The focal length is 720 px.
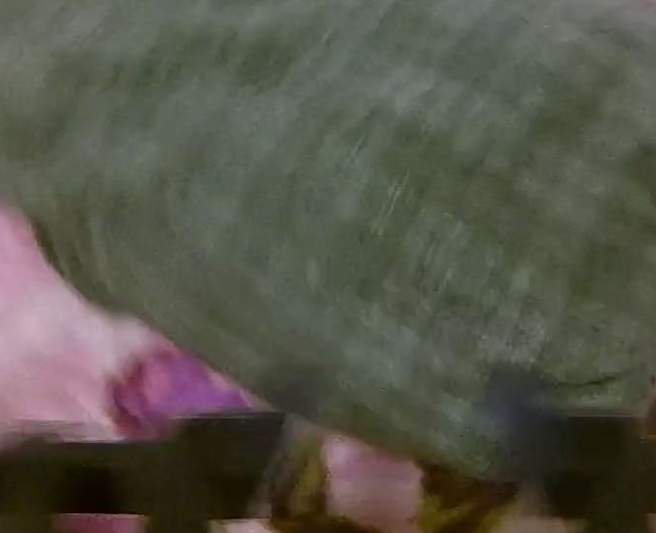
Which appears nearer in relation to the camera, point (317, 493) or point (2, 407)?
point (317, 493)

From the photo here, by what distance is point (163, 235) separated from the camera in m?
0.246

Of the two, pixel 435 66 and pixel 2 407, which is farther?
pixel 2 407

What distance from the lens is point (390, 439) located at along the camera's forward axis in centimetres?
23.5

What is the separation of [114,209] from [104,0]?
0.291ft

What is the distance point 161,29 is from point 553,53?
141 mm

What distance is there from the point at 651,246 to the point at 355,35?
119 millimetres

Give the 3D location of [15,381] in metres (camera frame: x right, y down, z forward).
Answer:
(-0.139, 0.053, 0.303)

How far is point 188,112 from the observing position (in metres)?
0.245

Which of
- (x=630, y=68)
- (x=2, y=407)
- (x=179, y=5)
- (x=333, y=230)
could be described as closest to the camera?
(x=630, y=68)

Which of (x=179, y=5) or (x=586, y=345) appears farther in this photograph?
(x=179, y=5)

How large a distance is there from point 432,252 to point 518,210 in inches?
1.12

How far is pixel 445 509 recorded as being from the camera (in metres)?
0.237

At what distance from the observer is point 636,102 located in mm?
198

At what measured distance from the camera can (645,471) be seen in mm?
80

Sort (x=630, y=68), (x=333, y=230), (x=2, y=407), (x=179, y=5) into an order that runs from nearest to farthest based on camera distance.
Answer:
(x=630, y=68), (x=333, y=230), (x=179, y=5), (x=2, y=407)

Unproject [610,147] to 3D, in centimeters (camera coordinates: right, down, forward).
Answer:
(8.2, -3.4, 20.0)

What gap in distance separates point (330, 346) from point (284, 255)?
0.032m

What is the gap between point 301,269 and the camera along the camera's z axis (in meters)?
0.231

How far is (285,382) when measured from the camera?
245 millimetres

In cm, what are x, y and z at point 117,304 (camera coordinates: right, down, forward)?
(-8.3, 1.6, 28.1)

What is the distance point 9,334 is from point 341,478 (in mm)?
165

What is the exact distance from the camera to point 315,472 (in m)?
0.252
